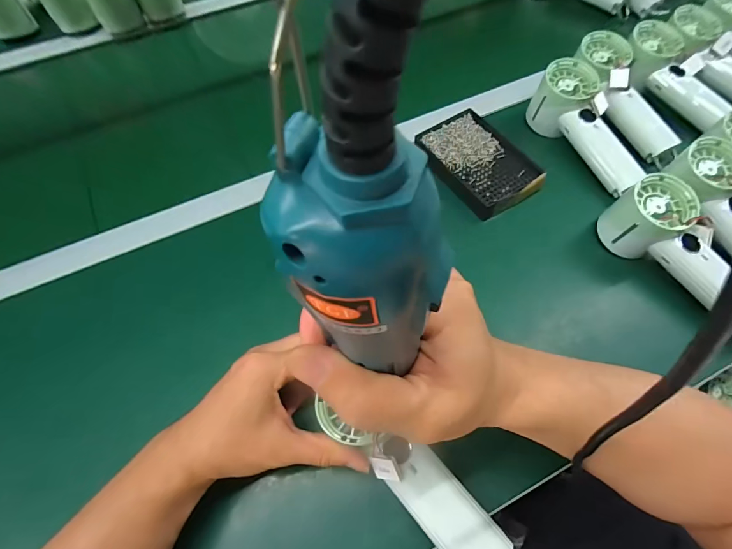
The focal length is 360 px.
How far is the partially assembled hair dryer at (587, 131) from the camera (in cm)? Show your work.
Endpoints: (537, 86), (645, 175)
Physical size ≈ 16.8 cm
Size in pixels = sqrt((645 - 537)^2 + (175 - 86)^2) = 140 px
Distance from the camera = focal length * physical size / size in pixels = 360 * 16.8 / 140 = 43.2 cm
